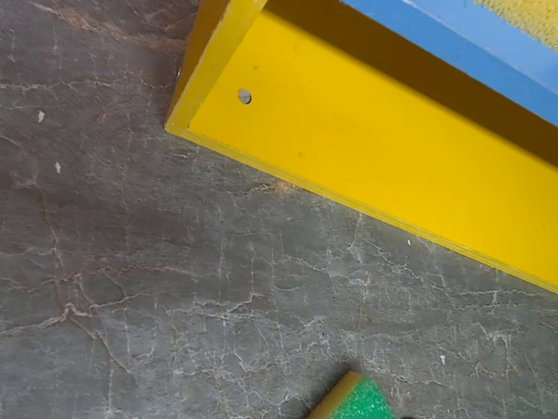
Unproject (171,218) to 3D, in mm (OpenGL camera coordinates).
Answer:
(-65, -5, -230)

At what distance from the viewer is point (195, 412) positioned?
0.699 ft

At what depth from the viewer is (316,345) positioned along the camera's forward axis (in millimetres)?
260

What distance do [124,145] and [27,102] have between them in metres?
0.057

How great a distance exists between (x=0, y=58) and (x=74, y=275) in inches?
4.77

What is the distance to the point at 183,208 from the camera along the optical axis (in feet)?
0.773

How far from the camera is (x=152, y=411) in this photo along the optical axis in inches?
7.96

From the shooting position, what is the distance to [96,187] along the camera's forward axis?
212 millimetres

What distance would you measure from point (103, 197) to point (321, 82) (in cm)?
17.0

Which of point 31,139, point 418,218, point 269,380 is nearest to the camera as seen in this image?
point 31,139

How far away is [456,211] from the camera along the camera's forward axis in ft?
1.087

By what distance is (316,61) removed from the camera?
0.296 metres

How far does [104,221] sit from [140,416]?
3.90 inches

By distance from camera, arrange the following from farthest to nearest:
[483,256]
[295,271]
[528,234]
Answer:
[528,234]
[483,256]
[295,271]

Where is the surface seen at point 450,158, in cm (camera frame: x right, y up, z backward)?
(13.1, 3.7, -34.1)

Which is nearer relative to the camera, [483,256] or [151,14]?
[151,14]

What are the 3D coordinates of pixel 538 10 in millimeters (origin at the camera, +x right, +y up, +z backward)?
(90, 65, -159)

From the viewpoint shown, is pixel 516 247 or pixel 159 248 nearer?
pixel 159 248

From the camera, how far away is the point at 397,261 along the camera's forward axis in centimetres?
30.7

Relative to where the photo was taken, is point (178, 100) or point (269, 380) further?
point (269, 380)

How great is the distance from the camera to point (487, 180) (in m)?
0.355

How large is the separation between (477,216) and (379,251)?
9.4 cm

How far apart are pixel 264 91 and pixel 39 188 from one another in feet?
0.495
